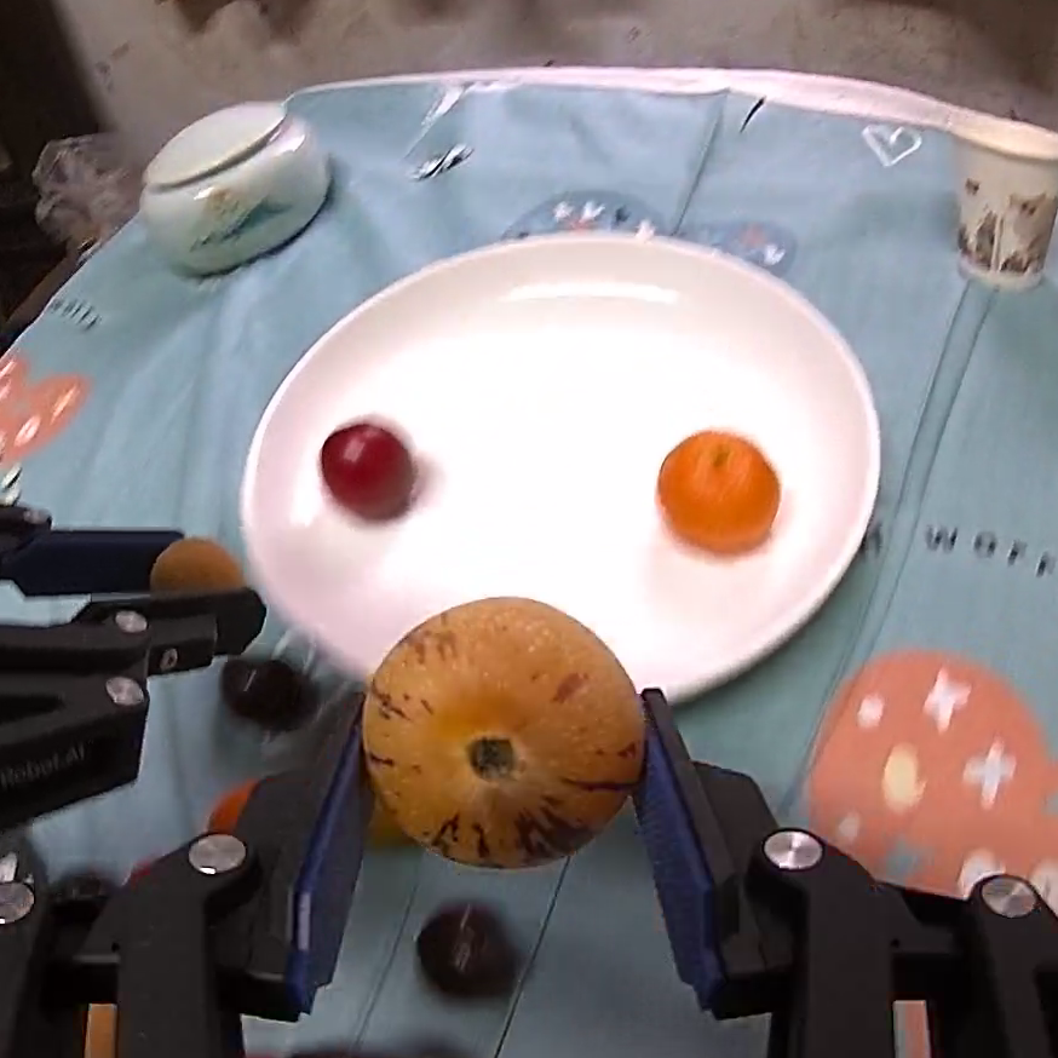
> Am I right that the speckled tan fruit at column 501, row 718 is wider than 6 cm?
No.
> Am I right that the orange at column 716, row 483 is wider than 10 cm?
No.
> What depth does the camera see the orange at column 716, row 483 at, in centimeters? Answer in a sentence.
The orange at column 716, row 483 appears at a camera distance of 24.7 cm.
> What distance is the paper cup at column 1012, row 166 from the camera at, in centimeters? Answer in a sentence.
The paper cup at column 1012, row 166 sits 27.2 cm from the camera.
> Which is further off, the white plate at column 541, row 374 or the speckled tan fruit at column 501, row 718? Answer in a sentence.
In this photo, of the white plate at column 541, row 374 and the speckled tan fruit at column 501, row 718, the more distant one is the white plate.
